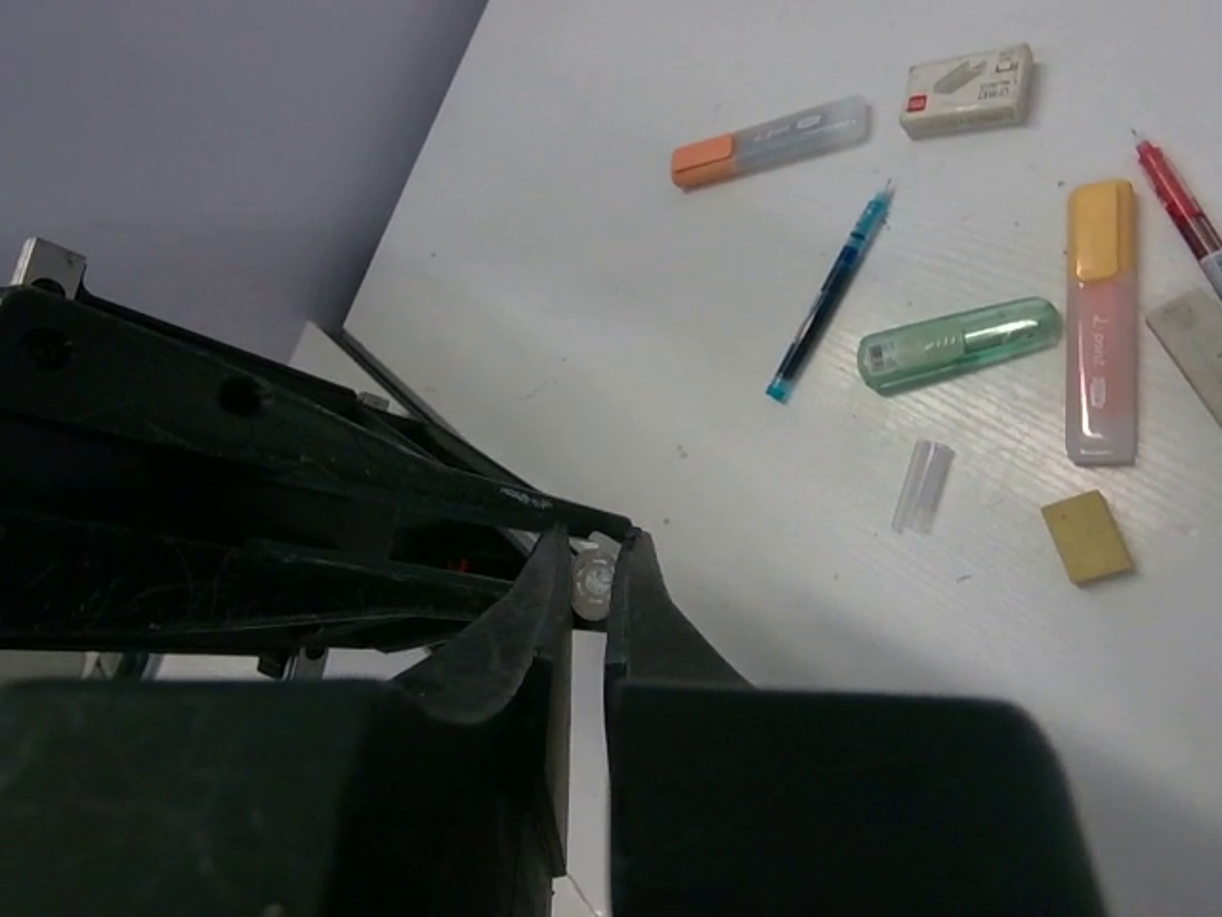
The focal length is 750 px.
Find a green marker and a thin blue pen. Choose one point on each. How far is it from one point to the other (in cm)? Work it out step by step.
Green marker: at (905, 358), depth ≈ 34.3 cm
Thin blue pen: at (871, 218), depth ≈ 37.6 cm
Gap across the image ≈ 7.5 cm
Depth gap = 37.6 − 34.3 = 3.3 cm
Straight-line distance = √(gap across the image² + depth gap²) = √(7.5² + 3.3²) = 8.2 cm
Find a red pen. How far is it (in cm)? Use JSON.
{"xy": [1186, 218], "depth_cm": 29.1}
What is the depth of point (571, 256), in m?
0.508
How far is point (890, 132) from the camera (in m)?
0.381
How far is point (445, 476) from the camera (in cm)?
15.2
